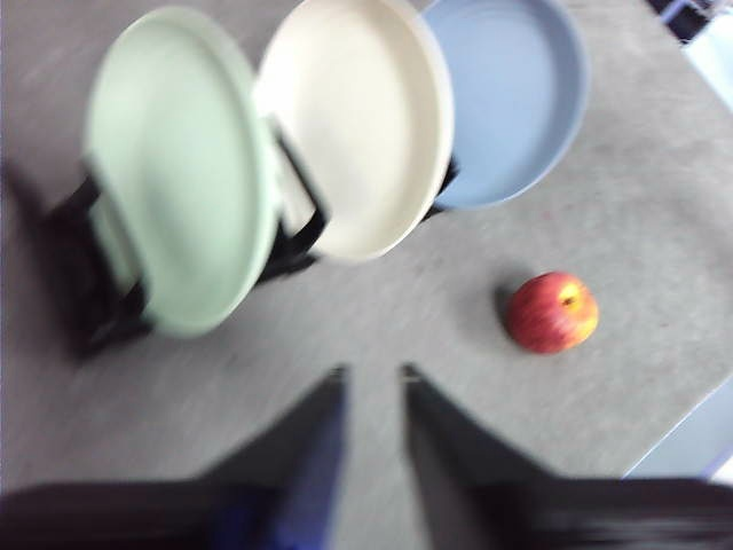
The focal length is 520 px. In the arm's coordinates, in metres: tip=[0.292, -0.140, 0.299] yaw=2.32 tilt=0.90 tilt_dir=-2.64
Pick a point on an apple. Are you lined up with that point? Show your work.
Apple: pixel (553, 312)
Where the gripper would land, going straight down: (256, 498)
Offset right in the image ~ 0.235 m
Offset up in the image ~ 0.151 m
Image right, in the arm's axes = (cos(yaw), sin(yaw)) = (cos(2.32), sin(2.32)) = (-0.681, 0.732)
Image up, in the arm's axes = (-sin(yaw), cos(yaw)) = (-0.732, -0.681)
Move = offset right * image right + offset up * image up = 0.235 * (-0.681, 0.732) + 0.151 * (-0.732, -0.681) = (-0.271, 0.069) m
Goal = tip + move = (0.292, -0.140) + (-0.271, 0.069) = (0.021, -0.071) m
Length of the move = sqrt((-0.271)**2 + 0.069**2) = 0.280 m
Lined up (within 0.02 m)? 0.280 >= 0.02, so no
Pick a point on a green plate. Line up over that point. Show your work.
Green plate: pixel (183, 172)
Where the gripper would land, going straight down: (256, 498)
Offset right in the image ~ -0.080 m
Offset up in the image ~ 0.187 m
Image right, in the arm's axes = (cos(yaw), sin(yaw)) = (cos(2.32), sin(2.32)) = (-0.681, 0.732)
Image up, in the arm's axes = (-sin(yaw), cos(yaw)) = (-0.732, -0.681)
Move = offset right * image right + offset up * image up = -0.080 * (-0.681, 0.732) + 0.187 * (-0.732, -0.681) = (-0.082, -0.186) m
Goal = tip + move = (0.292, -0.140) + (-0.082, -0.186) = (0.210, -0.326) m
Length of the move = sqrt((-0.082)**2 + (-0.186)**2) = 0.203 m
Lined up already (within 0.02 m)? 0.203 >= 0.02, so no
